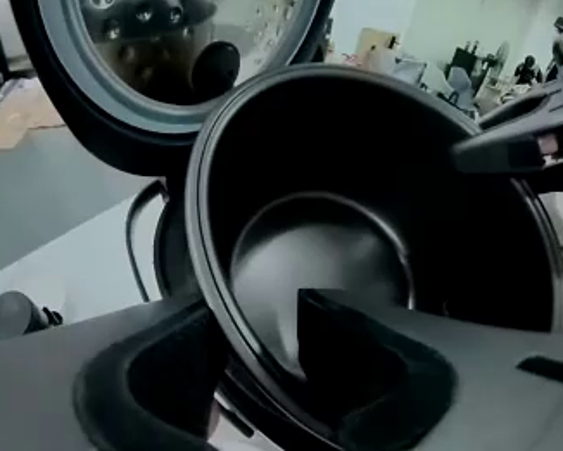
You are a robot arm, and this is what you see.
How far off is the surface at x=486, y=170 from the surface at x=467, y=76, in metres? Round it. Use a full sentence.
In the real scene, the surface at x=467, y=76 and the surface at x=486, y=170 are separated by 4.0 metres, point to point.
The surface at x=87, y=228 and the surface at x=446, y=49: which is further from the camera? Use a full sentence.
Comparing the surface at x=446, y=49 and the surface at x=87, y=228, the more distant object is the surface at x=446, y=49.
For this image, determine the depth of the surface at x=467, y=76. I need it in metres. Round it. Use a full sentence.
The distance from the camera to the surface at x=467, y=76 is 2.7 metres.
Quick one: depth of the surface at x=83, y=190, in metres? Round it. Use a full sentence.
From the viewpoint of this photo, the surface at x=83, y=190 is 1.3 metres away.
